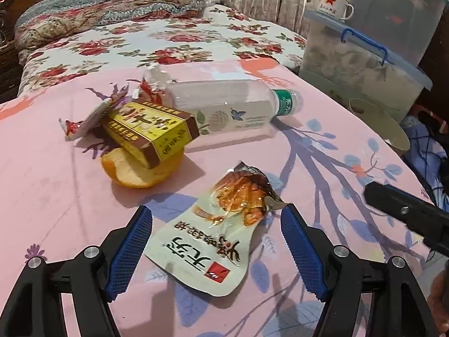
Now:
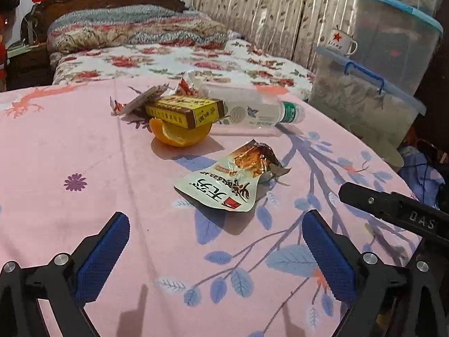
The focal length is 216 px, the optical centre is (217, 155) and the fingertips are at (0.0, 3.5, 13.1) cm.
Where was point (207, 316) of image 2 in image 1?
out of view
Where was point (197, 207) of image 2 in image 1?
[176, 280]
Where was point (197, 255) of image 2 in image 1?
out of view
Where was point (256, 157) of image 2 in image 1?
[247, 191]
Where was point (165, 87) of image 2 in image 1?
[123, 92]
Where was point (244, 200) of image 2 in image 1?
[234, 263]
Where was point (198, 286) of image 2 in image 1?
out of view
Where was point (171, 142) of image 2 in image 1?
[132, 186]
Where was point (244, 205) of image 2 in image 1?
[235, 273]
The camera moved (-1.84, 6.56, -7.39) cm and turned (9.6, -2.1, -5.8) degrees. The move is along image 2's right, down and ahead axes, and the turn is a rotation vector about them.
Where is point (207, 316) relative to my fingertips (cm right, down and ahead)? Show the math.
Match in image 1: out of view, so can't triangulate
Estimated depth ≈ 12.2 cm
Right of the camera ≈ -0.7 cm
Down from the camera ≈ 11.4 cm
From the fingertips = (right, down, depth) − fingertips = (-0.7, 11.4, 12.2) − (0.0, 3.5, 13.1) = (-0.7, 7.9, -0.9) cm
Is that point where the fingertips would close? no
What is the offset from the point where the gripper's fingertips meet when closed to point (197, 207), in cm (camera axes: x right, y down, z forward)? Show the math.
Match in image 1: (176, 280)
Lens distortion: too large to triangulate
Estimated depth ≈ 20.4 cm
Right of the camera = (x − centre x) × depth ÷ focal length = (197 − 217) × 20.4 ÷ 216 = -1.9 cm
Down from the camera = (y − centre y) × depth ÷ focal length = (207 − 155) × 20.4 ÷ 216 = 4.9 cm
From the fingertips = (right, down, depth) − fingertips = (-1.9, 4.9, 20.4) − (0.0, 3.5, 13.1) = (-1.9, 1.4, 7.3) cm
Is that point where the fingertips would close? no
